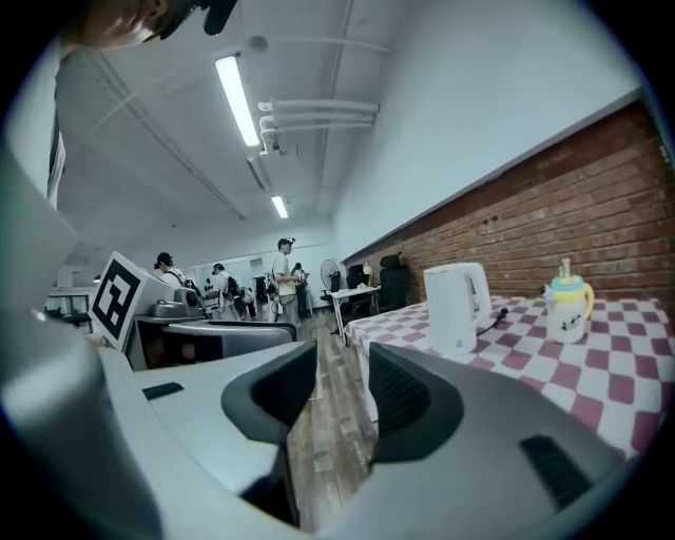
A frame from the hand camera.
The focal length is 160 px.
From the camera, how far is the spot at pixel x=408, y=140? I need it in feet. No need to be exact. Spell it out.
four feet
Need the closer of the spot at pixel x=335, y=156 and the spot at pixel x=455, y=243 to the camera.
the spot at pixel x=455, y=243
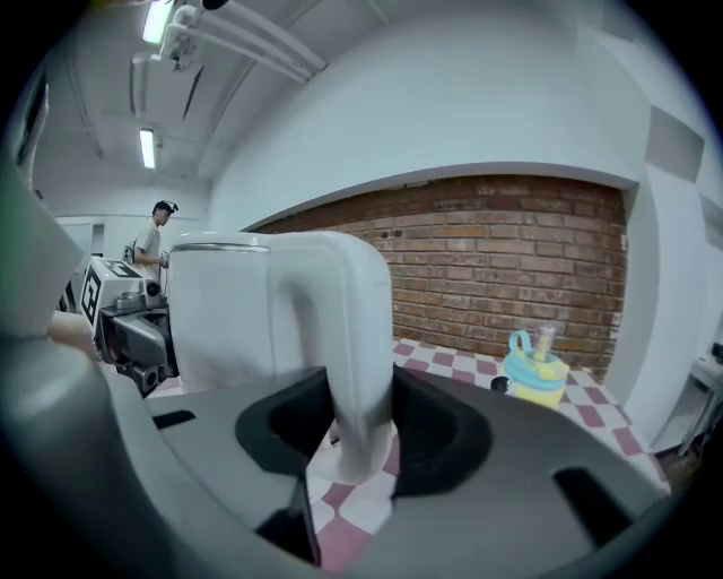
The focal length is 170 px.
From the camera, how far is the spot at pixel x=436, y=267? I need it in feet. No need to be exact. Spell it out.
two feet
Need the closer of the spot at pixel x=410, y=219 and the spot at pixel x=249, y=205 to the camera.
the spot at pixel x=410, y=219
